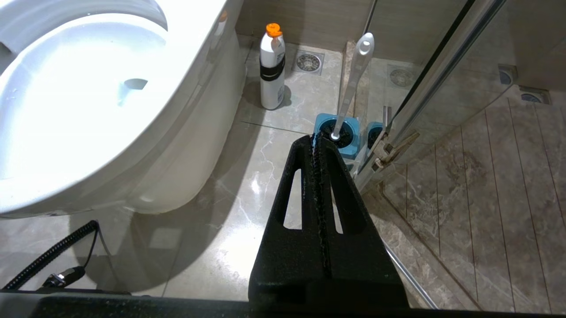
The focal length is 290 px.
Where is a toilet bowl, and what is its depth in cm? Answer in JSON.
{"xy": [122, 69], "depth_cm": 59.6}
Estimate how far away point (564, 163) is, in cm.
78.6
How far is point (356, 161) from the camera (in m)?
0.612
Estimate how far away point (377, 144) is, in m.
0.480
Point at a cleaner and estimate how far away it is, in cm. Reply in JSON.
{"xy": [272, 47], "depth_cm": 65.3}
